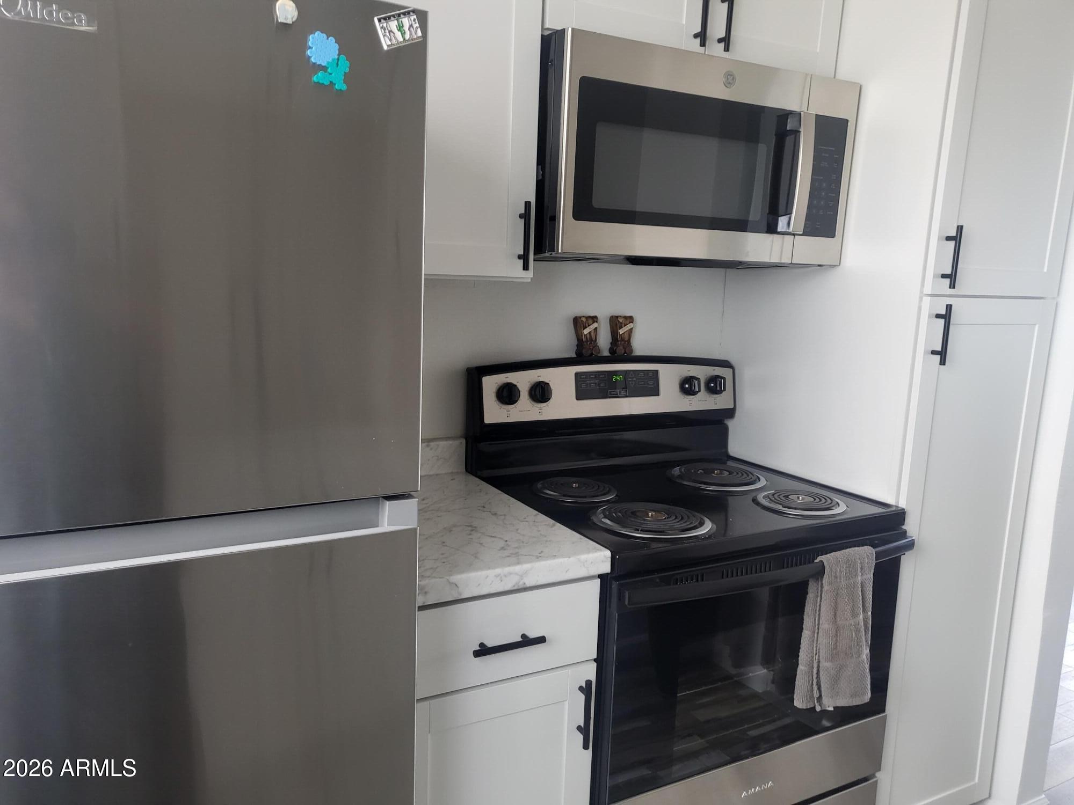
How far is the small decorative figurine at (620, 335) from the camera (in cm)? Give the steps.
Opposite edges: (622, 315), (621, 355)
Actual span ~ 10.2 cm
Apparent span = sqrt((622 - 621)**2 + (355 - 315)**2) = 40 px
Focal length ~ 810 px
Distance from the camera = focal length * actual span / apparent span = 810 * 10.2 / 40 = 206.6 cm
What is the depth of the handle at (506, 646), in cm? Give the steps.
Opposite edges: (472, 652), (545, 636)
Actual span ~ 12.2 cm
Apparent span = sqrt((545 - 472)**2 + (652 - 636)**2) = 75 px
Distance from the camera = focal length * actual span / apparent span = 810 * 12.2 / 75 = 131.8 cm
